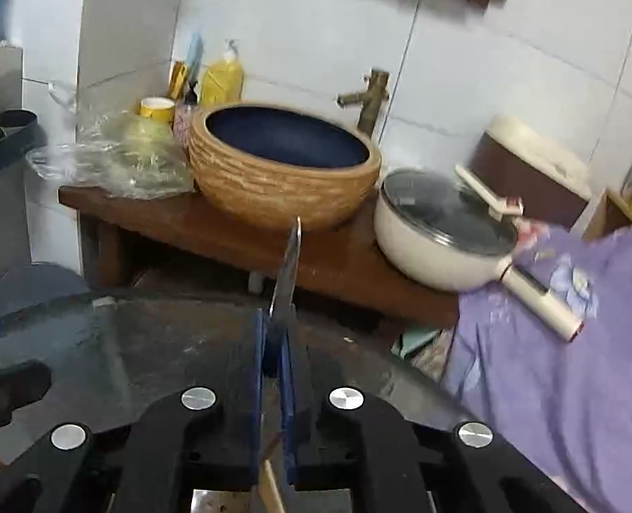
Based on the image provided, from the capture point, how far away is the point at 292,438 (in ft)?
0.26

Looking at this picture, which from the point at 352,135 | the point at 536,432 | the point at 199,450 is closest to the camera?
the point at 199,450

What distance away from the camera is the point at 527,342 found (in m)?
0.69

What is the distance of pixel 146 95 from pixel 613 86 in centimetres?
126.1

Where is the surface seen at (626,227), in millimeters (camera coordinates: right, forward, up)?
(807, 866, 44)

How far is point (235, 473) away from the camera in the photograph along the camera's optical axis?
0.230 ft

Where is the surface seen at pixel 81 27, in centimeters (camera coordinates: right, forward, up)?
(-42.3, 59.7, 41.3)

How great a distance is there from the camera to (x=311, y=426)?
8.2cm

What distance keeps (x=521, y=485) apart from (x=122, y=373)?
48.3 centimetres

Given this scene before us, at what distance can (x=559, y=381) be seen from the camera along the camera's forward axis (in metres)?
0.63

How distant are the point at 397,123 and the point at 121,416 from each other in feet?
2.99

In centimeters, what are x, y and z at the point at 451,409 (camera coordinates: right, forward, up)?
(19.3, 54.2, -21.6)

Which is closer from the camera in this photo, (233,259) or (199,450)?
(199,450)

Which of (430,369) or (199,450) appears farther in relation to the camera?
(430,369)

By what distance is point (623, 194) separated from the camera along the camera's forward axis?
980 millimetres

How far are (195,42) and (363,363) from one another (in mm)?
877

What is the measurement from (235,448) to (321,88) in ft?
3.40

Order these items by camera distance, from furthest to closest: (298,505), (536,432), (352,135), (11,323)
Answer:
(352,135)
(536,432)
(11,323)
(298,505)

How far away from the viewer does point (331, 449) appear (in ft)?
0.26

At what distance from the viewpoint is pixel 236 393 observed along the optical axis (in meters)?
0.09

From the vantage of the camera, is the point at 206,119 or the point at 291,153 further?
the point at 291,153

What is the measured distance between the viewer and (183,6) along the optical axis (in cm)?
92.0

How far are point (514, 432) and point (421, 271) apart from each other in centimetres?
34.3
